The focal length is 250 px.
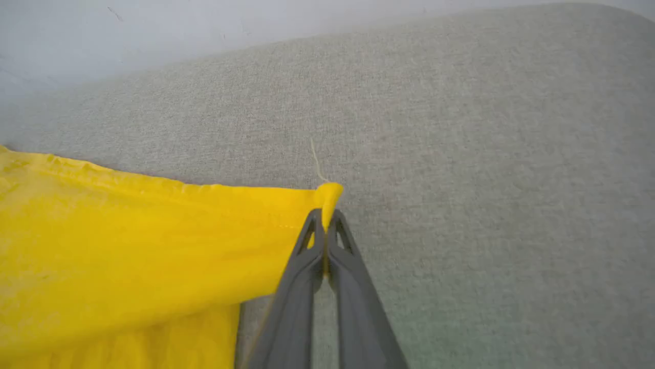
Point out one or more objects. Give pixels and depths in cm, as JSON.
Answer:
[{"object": "garment", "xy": [153, 241], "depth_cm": 14.7}]

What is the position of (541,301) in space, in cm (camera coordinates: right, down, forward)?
(10.3, 5.6, 11.7)

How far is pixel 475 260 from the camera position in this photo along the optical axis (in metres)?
0.127

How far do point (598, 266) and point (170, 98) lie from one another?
12.15 inches

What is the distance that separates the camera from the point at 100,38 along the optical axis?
342 mm

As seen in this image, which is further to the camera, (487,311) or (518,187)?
(518,187)

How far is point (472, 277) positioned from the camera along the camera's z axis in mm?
124

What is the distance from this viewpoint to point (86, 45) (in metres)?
0.351

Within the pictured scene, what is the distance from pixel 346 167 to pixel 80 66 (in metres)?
0.493

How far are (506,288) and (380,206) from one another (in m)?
0.072

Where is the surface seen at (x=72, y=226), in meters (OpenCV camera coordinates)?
(-0.167, 0.028, 0.159)

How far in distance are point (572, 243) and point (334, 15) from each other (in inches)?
13.42

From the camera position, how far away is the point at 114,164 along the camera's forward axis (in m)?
0.188

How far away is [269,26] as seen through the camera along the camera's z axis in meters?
0.338

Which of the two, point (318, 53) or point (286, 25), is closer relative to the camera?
point (318, 53)

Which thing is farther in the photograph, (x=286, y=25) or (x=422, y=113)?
(x=286, y=25)

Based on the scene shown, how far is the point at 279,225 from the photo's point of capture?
0.143 metres

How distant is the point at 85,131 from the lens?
8.43 inches
